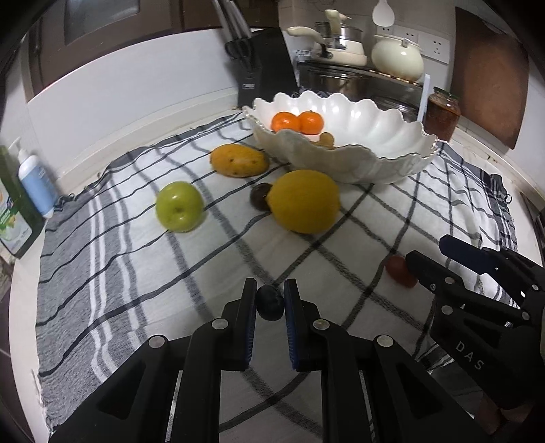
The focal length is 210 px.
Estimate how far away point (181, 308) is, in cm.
14.4
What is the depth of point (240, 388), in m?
0.105
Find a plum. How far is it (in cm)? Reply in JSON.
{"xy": [270, 302], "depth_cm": 11.1}
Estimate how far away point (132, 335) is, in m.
0.125
